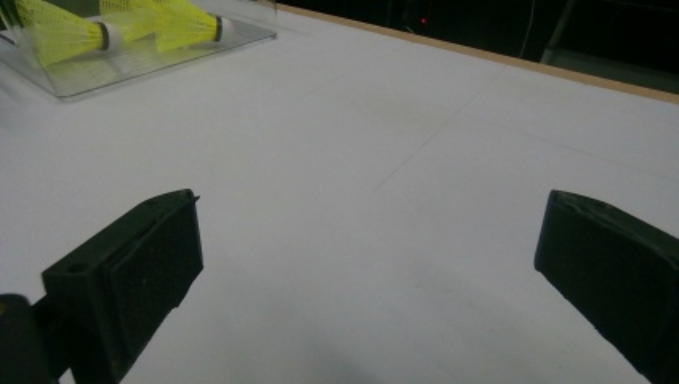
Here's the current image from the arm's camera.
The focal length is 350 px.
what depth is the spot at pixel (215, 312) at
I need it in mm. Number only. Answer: 146
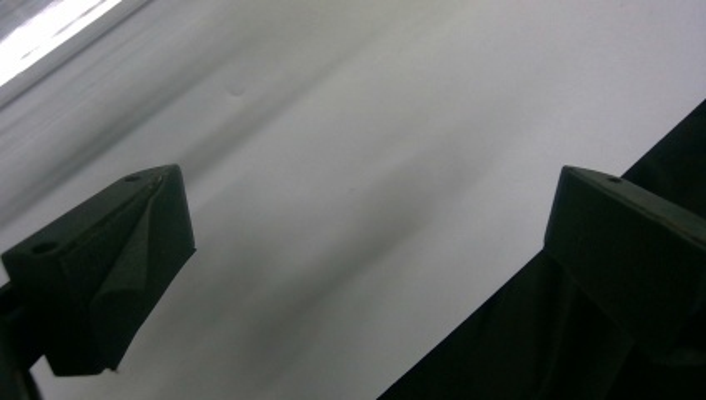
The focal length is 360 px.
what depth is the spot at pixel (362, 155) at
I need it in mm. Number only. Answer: 120
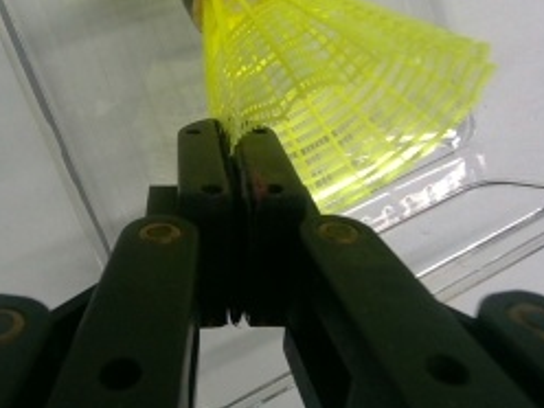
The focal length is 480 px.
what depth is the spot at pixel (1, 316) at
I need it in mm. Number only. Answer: 58
